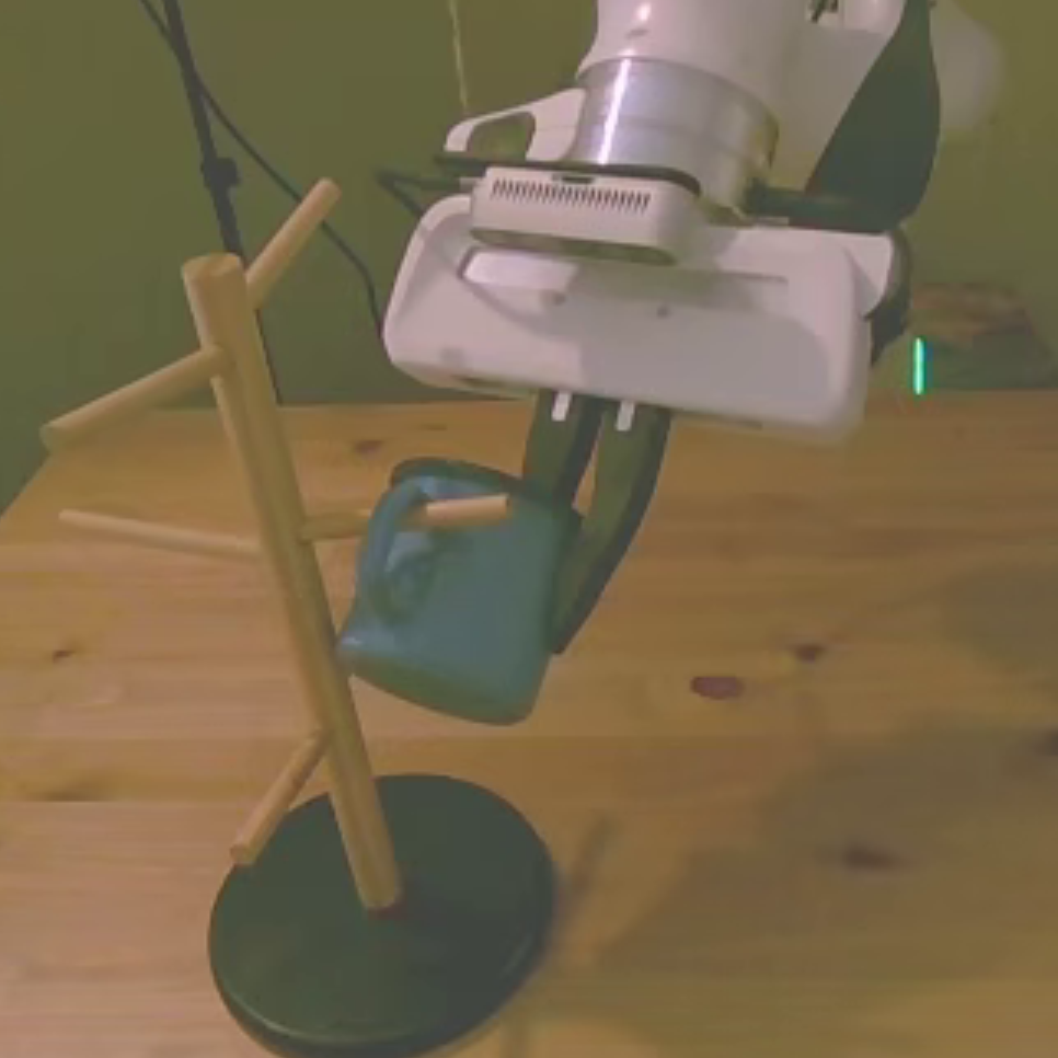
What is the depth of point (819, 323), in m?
0.475
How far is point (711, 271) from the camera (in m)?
0.496
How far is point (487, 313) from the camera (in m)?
0.519
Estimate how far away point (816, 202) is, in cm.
50.2
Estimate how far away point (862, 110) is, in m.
0.582
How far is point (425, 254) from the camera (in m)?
0.532
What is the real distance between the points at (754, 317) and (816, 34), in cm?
18.5
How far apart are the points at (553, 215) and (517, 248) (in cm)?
2.1
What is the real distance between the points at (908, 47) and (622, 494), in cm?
26.5
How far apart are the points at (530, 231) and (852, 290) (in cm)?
13.7
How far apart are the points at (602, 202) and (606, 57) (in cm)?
5.7
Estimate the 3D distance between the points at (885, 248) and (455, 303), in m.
0.174
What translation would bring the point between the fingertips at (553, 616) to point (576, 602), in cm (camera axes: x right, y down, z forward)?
1.0, -0.6, -1.2
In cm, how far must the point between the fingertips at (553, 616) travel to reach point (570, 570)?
2.2
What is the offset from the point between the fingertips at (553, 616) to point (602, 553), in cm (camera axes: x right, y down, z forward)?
1.9, -2.4, -0.5
